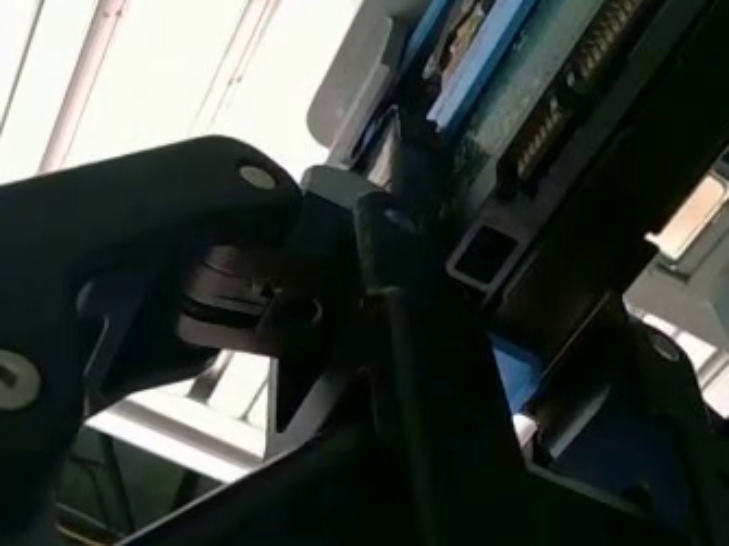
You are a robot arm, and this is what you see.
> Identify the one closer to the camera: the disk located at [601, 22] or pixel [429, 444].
Pixel [429, 444]
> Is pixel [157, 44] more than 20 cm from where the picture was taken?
Yes
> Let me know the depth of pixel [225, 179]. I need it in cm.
About 10 cm
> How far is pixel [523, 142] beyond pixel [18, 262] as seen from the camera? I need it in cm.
About 3 cm
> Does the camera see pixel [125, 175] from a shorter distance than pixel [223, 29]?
Yes
